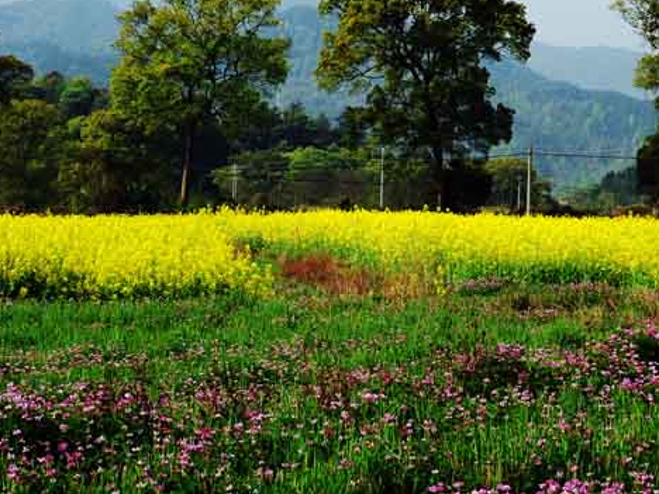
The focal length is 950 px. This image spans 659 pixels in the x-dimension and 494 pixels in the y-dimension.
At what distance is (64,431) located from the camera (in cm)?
577

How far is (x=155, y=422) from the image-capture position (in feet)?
19.6

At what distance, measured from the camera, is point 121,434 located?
5.83 metres

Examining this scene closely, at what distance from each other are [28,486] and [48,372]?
112 inches

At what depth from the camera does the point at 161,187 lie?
63.7 metres

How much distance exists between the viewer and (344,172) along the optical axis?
71.6 meters

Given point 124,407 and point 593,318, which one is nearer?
point 124,407

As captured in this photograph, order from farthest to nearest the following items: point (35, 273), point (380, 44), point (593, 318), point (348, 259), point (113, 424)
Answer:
1. point (380, 44)
2. point (348, 259)
3. point (35, 273)
4. point (593, 318)
5. point (113, 424)

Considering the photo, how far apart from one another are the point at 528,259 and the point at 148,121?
1422 inches

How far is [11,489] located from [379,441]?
199 cm

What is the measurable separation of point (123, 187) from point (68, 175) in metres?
5.19

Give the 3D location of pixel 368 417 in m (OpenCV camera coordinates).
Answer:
(0.26, 1.13, 6.34)

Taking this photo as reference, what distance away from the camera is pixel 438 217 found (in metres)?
27.1

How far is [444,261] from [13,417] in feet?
39.7

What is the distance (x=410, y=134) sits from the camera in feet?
142

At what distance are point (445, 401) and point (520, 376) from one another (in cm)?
97

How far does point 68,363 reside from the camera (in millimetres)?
7893

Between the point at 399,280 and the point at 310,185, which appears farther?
the point at 310,185

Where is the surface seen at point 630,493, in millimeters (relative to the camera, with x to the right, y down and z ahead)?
(1564, 1279, 4871)

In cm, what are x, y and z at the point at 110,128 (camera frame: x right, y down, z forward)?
(-1256, -684, 5515)

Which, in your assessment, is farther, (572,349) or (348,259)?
(348,259)

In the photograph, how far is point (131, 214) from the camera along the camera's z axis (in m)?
35.0

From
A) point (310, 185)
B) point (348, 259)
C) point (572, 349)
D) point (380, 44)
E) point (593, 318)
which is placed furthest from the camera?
point (310, 185)
